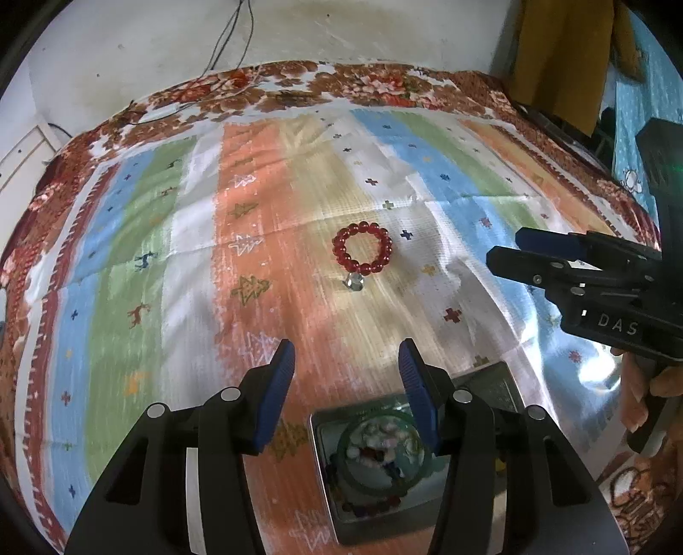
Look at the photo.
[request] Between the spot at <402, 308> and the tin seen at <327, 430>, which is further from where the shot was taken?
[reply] the spot at <402, 308>
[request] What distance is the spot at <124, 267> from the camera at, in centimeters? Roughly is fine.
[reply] around 26 centimeters
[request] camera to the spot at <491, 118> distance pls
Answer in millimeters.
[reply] around 731 millimeters
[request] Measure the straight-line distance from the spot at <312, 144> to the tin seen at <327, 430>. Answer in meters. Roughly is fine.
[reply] around 0.46 meters
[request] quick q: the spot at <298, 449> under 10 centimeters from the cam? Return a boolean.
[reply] false
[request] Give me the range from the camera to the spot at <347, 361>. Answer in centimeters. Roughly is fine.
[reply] around 22 centimeters
